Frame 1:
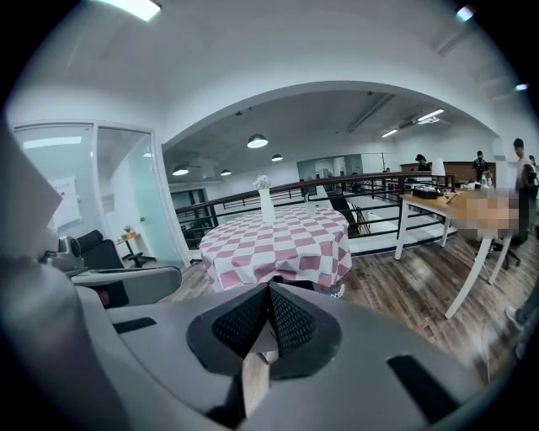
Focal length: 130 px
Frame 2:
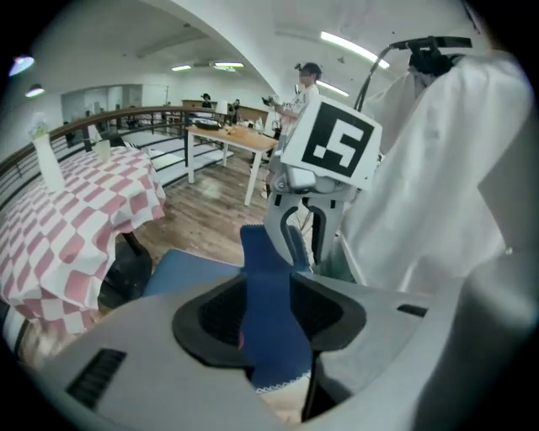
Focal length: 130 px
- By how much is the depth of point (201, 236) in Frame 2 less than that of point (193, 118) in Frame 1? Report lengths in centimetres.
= 25.3
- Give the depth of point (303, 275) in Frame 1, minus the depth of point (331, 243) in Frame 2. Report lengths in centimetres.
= 32.0
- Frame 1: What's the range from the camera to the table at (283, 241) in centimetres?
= 56.9
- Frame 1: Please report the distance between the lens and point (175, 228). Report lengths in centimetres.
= 178.3
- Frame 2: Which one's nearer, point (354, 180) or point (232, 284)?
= point (232, 284)
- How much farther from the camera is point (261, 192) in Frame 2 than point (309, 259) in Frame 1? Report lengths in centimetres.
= 150.4
